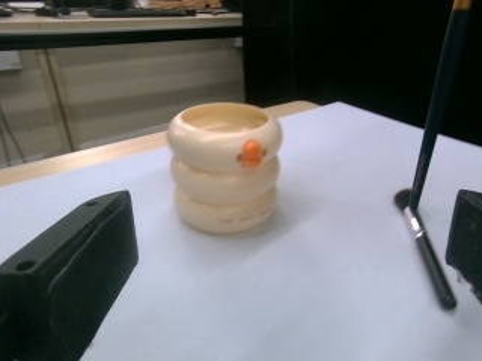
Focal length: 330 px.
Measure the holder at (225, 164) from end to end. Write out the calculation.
Physical span ~ 12.8 cm
Opposite edges: (224, 103), (224, 233)
Apparent span = 233 - 103 = 130 px
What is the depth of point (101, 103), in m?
1.46
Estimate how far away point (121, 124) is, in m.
1.56
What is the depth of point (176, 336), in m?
0.21
